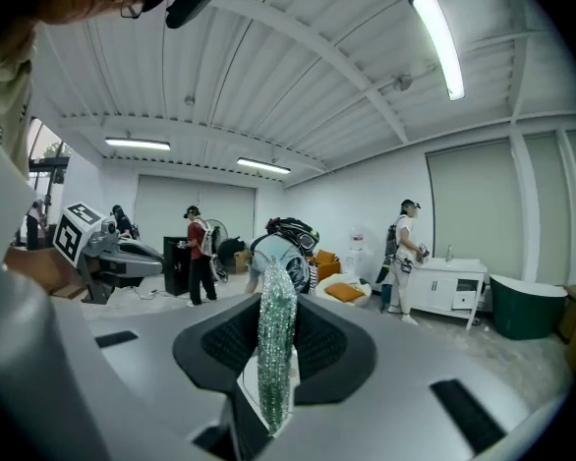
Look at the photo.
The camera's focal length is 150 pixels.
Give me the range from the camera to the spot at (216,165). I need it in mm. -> 3591 mm
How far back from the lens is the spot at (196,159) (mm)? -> 3126 mm
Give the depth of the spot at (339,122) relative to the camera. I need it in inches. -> 75.8 in
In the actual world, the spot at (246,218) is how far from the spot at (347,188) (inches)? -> 124.8 in
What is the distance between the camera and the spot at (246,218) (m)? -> 4.691 m
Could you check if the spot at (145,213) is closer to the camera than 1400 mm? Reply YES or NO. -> NO
